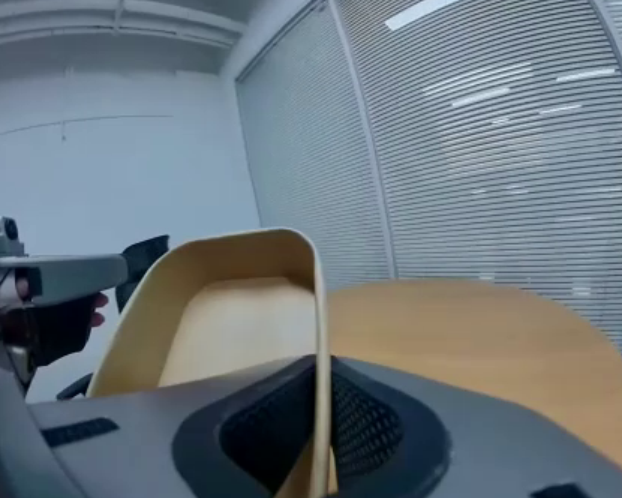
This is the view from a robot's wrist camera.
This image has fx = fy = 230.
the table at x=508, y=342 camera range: 36.2 centimeters
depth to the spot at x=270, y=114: 148.0 centimeters
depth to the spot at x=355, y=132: 105.0 centimeters
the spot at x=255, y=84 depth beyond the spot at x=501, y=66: 100.1 centimeters
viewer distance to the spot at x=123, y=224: 137.1 centimeters
